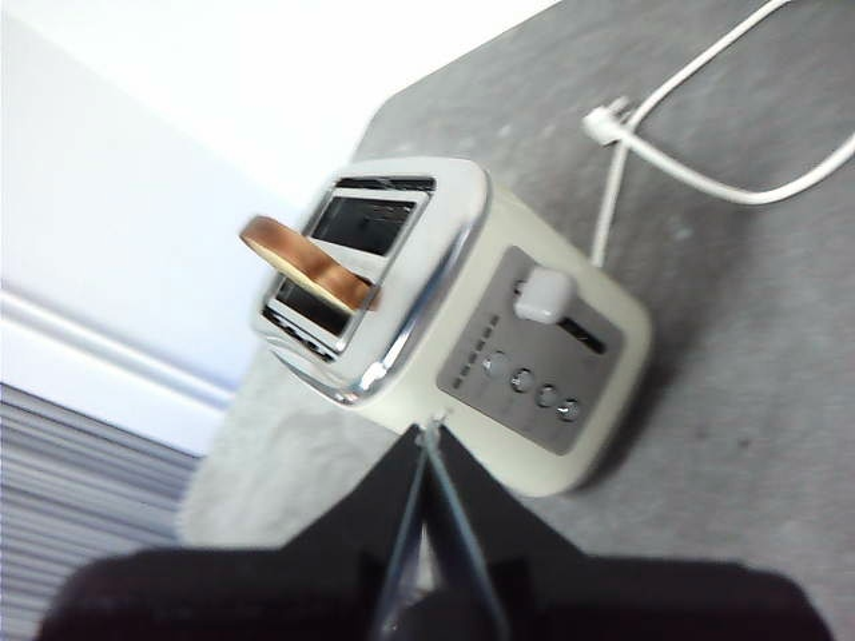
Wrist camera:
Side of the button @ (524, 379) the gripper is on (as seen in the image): left
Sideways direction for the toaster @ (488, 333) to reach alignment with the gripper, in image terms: left.
